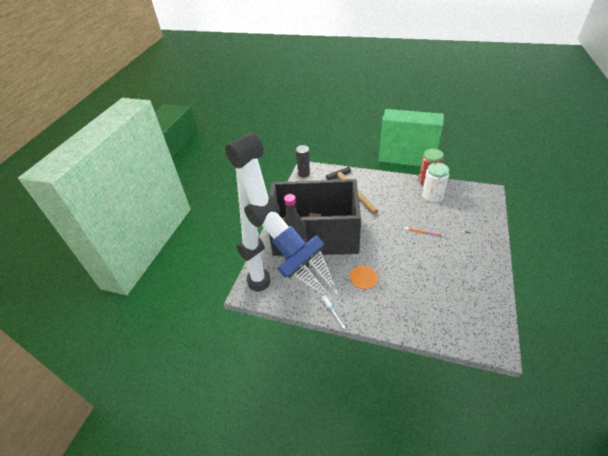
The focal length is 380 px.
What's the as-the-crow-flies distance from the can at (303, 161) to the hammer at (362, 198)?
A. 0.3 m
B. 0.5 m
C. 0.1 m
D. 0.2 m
A
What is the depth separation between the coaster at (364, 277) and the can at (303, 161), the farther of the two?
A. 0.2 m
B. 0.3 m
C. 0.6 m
B
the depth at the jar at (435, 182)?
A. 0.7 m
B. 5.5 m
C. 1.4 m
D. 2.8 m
C
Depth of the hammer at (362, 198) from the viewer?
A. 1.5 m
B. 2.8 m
A
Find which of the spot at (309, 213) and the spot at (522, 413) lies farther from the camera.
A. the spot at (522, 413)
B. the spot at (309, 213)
A
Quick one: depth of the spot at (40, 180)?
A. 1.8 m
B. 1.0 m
A
